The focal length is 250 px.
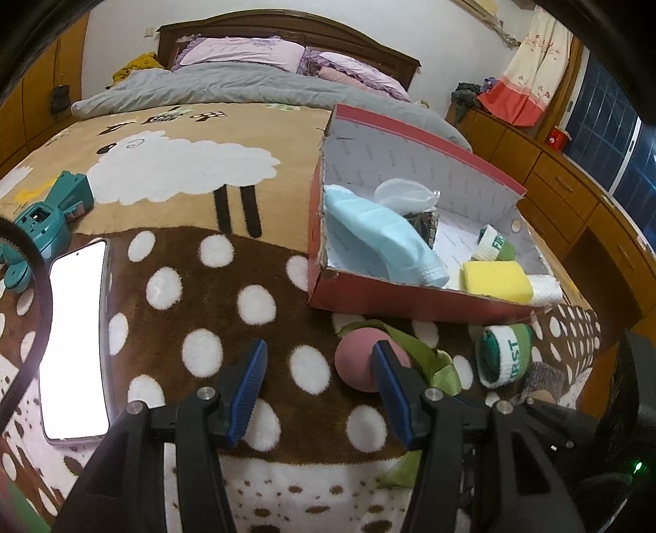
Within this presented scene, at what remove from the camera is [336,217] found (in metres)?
0.19

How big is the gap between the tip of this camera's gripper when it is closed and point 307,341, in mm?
28

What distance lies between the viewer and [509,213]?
273mm

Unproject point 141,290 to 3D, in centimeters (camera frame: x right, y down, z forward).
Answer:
(-12.2, 0.7, 14.4)

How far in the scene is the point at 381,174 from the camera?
0.858ft

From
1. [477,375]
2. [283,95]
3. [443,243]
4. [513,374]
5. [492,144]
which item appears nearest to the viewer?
[513,374]

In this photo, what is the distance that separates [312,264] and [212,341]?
82 mm

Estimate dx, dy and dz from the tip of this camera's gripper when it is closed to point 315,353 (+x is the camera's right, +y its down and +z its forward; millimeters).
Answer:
(-1, 11, 23)

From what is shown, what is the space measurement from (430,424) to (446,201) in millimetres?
298

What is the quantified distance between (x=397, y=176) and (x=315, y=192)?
12.1 cm

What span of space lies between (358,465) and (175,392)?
0.11 meters

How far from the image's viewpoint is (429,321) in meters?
0.19

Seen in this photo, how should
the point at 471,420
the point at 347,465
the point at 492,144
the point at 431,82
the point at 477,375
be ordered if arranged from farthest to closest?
the point at 431,82
the point at 492,144
the point at 477,375
the point at 347,465
the point at 471,420

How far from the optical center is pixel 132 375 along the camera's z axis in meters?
0.11

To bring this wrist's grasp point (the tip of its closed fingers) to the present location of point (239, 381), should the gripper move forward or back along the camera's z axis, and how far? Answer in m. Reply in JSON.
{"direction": "back", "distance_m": 0.045}

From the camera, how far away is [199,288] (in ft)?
0.51

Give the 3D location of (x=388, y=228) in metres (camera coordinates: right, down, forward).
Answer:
(0.046, -0.034, 0.157)

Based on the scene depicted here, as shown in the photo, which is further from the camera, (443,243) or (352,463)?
(443,243)

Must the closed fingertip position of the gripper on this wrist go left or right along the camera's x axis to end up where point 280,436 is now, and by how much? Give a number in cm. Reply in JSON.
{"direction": "left", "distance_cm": 2.0}

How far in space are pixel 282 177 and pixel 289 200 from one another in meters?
0.05

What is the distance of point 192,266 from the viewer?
162 millimetres

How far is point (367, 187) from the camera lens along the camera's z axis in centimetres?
27.7

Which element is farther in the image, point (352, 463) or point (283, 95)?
point (283, 95)

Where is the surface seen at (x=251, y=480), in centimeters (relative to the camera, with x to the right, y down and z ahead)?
(-3.5, 10.7, 10.0)

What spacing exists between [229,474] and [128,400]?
72mm

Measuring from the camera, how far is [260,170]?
27.4cm

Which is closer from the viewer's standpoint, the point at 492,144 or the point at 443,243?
the point at 443,243
